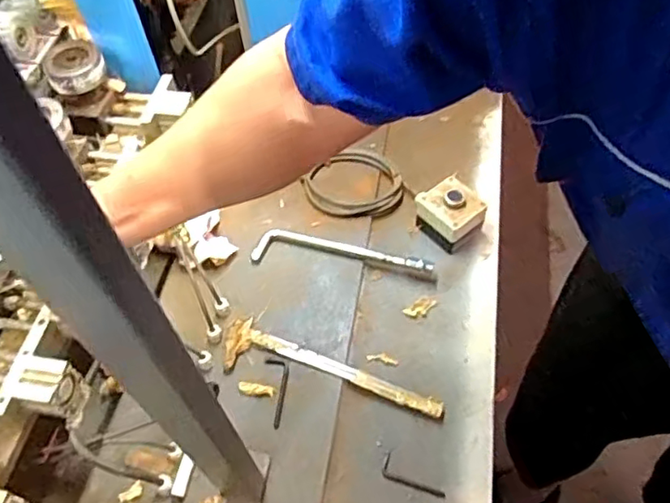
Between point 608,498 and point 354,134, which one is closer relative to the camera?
point 354,134

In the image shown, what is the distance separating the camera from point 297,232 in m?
0.887

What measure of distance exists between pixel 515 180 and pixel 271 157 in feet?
3.852

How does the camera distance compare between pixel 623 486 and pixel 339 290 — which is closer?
pixel 339 290

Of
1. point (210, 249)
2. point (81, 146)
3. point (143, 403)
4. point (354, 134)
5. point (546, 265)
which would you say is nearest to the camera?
point (354, 134)

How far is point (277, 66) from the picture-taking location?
1.450 feet

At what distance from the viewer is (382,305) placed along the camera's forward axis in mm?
829

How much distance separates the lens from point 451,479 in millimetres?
707

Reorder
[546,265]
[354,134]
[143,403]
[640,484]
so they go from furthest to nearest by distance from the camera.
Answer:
[546,265] → [640,484] → [143,403] → [354,134]

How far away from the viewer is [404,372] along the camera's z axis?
2.547 feet

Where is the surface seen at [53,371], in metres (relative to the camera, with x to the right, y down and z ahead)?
(-0.278, 0.119, 0.584)

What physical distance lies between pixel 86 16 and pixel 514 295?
1.130m

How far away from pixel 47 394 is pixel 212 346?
24.7cm

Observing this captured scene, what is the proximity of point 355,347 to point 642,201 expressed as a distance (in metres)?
0.486

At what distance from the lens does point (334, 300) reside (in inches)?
32.59

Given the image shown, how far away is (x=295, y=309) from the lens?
2.685 feet

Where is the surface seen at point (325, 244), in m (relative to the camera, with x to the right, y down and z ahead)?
(-0.014, -0.010, 0.883)

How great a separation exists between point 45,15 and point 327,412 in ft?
2.116

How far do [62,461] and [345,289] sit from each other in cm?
41.5

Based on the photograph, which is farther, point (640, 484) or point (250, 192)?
point (640, 484)

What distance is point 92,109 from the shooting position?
2.642 feet

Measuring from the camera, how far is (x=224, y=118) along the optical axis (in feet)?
1.519

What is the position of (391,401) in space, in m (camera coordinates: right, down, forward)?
(0.072, 0.191, 0.753)
